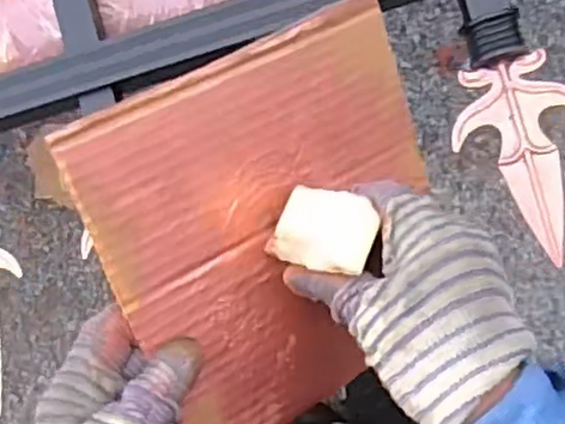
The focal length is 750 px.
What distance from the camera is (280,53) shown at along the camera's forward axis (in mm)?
355

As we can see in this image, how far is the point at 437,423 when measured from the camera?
287mm

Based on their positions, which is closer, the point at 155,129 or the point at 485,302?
the point at 485,302

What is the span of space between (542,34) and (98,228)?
952mm

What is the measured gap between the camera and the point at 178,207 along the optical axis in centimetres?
33.5

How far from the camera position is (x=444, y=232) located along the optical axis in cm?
30.1

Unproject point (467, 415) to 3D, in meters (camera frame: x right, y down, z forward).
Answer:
(0.070, 0.077, 0.285)

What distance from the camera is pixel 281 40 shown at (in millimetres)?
356

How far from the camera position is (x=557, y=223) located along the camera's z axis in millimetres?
497

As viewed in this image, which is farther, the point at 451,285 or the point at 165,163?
the point at 165,163

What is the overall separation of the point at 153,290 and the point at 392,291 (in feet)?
0.348

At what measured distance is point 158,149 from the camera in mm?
328

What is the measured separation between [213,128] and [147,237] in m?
0.058

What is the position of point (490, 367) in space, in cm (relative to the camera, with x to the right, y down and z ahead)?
(7.8, 5.8, 28.4)

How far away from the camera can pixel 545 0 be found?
1.110 metres

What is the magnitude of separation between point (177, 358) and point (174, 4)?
30.6 centimetres

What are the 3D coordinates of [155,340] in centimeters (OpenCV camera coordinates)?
(-5.8, 5.8, 33.6)

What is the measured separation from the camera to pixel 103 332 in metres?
0.324

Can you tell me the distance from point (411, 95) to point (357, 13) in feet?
2.535

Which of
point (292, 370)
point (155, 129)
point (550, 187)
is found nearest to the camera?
point (155, 129)

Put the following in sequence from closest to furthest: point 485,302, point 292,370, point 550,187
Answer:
point 485,302 < point 292,370 < point 550,187

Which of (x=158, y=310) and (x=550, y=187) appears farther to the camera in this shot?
(x=550, y=187)

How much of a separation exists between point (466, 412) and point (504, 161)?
0.843ft
